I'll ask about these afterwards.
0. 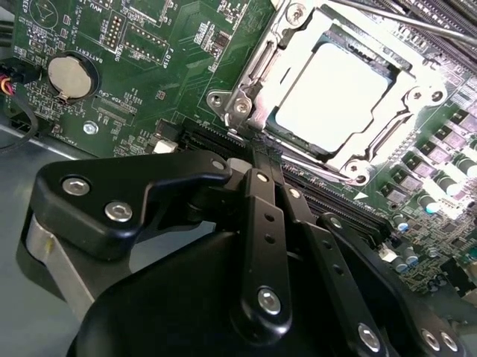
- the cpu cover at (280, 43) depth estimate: 0.130 meters
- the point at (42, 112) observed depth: 0.154 meters
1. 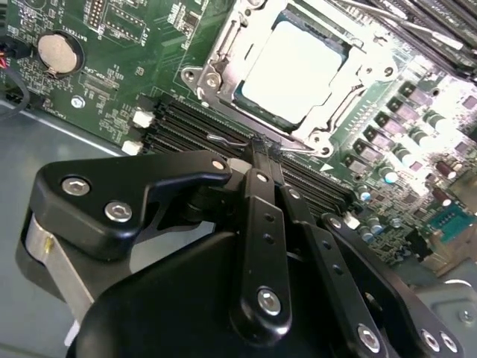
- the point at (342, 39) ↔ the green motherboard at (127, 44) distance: 0.113 meters
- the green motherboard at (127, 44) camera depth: 0.157 meters
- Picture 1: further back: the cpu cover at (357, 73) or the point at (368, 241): The point at (368, 241)
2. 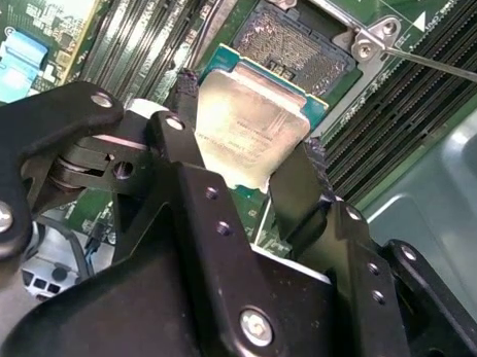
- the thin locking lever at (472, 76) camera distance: 0.133 meters
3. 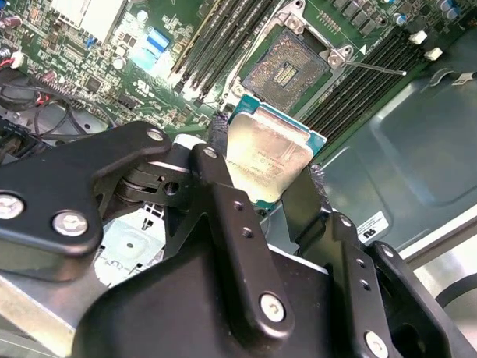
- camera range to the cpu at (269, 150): 0.145 meters
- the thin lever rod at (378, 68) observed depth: 0.259 meters
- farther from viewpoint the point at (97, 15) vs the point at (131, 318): The point at (97, 15)
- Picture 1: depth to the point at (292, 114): 0.167 meters
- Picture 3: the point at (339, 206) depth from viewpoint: 0.263 meters
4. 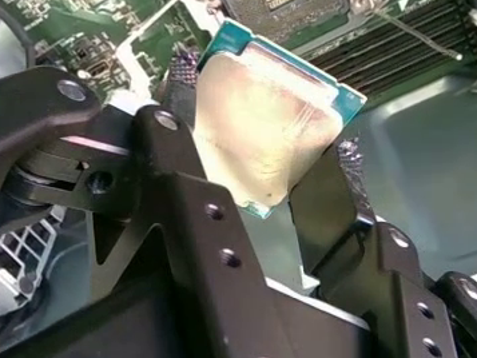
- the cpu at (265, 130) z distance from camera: 0.139 meters
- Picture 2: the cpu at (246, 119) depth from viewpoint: 0.145 meters
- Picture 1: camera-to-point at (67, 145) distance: 0.171 meters
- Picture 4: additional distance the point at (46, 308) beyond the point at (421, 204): 0.087 meters
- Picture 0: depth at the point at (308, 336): 0.067 meters
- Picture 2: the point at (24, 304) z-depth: 0.063 meters
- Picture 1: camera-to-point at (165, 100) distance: 0.164 meters
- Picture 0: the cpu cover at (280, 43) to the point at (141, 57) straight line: 0.065 meters
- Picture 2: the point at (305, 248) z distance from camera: 0.125 meters
